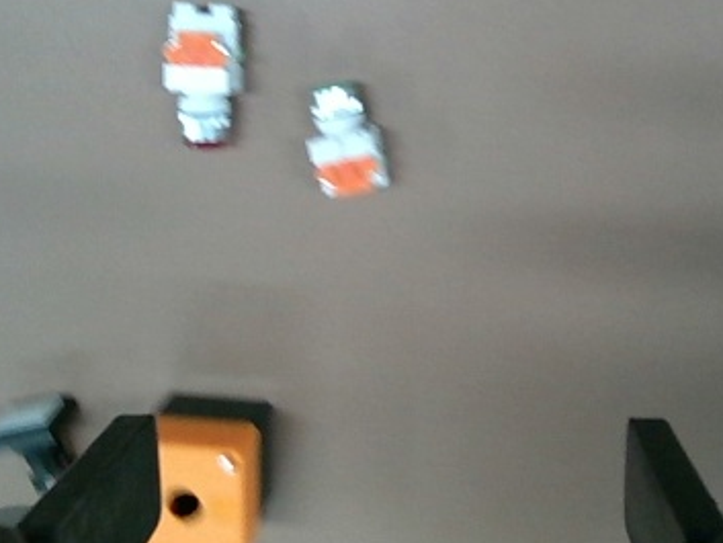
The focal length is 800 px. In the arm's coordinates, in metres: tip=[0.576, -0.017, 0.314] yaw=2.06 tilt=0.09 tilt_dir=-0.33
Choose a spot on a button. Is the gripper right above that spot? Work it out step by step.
Button: at (185, 505)
Where the gripper would land: (462, 184)
Error right in the image: about -0.169 m
Error up in the image: about -0.189 m
Image right, in the arm's axes = (cos(yaw), sin(yaw)) = (cos(2.06), sin(2.06)) = (-0.470, 0.883)
Image up, in the arm's axes = (-sin(yaw), cos(yaw)) = (-0.883, -0.470)
Move = error right * image right + error up * image up = -0.169 * (-0.470, 0.883) + (-0.189) * (-0.883, -0.470) = (0.246, -0.060) m
Target = tip + move = (0.576, -0.017) + (0.246, -0.060) = (0.822, -0.077) m
Distance to move = sqrt(0.246^2 + (-0.060)^2) = 0.253 m
Lined up (within 0.02 m)? 0.253 >= 0.02, so no
